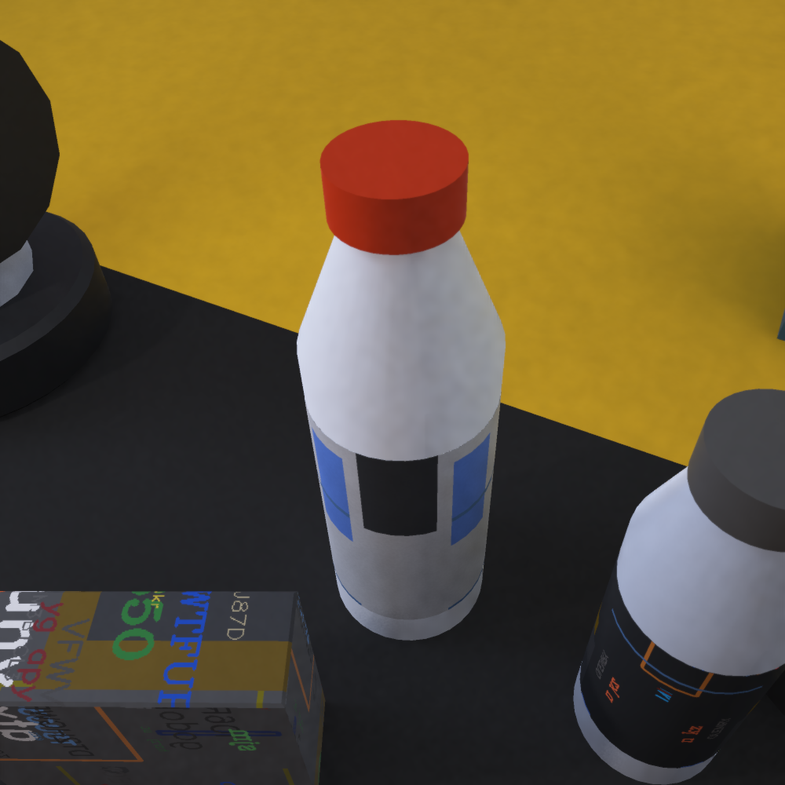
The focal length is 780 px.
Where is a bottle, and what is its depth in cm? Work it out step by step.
Pixel: (402, 380)
Endpoints: (304, 395), (503, 363)
Size in the image = √((503 − 304)² + (395 − 363)²) = 202 px
Physical size ≈ 4.9 cm
Depth = focal length × physical size ÷ size in the image = 780 × 4.9 ÷ 202 = 18.9 cm
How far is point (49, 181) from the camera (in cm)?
31.0
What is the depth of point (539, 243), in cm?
162.9
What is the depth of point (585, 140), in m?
1.901
